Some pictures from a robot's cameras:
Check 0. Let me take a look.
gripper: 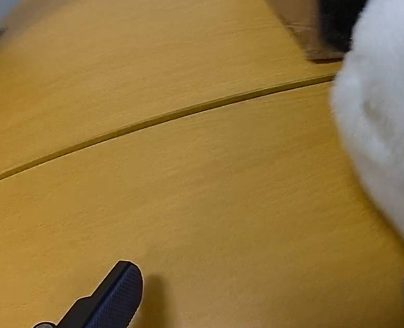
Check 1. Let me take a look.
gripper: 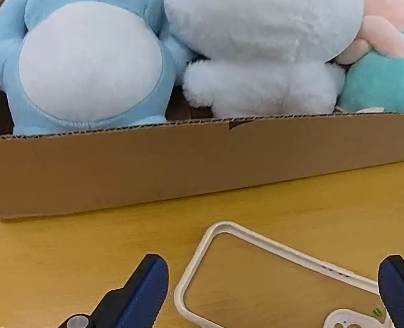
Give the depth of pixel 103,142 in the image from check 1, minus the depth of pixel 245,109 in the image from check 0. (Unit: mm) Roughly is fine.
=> -28
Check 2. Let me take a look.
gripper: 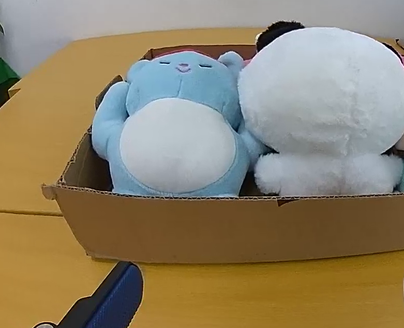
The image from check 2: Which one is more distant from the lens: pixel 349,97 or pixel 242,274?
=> pixel 242,274
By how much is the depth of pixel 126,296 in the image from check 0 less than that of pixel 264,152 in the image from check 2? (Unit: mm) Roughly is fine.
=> 194
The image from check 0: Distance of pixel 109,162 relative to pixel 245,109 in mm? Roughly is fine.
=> 88
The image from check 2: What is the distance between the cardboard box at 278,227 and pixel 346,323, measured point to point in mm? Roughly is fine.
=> 97
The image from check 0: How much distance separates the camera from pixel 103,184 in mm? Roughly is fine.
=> 176
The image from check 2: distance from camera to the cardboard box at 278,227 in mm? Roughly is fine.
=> 228
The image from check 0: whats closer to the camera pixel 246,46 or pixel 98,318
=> pixel 98,318
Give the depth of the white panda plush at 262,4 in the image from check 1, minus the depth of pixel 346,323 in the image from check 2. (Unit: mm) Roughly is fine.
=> -28
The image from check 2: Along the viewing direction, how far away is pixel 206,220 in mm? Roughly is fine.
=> 225
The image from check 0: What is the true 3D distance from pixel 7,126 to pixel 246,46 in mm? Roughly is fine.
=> 212
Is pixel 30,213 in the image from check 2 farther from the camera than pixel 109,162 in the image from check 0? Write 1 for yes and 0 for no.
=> 1
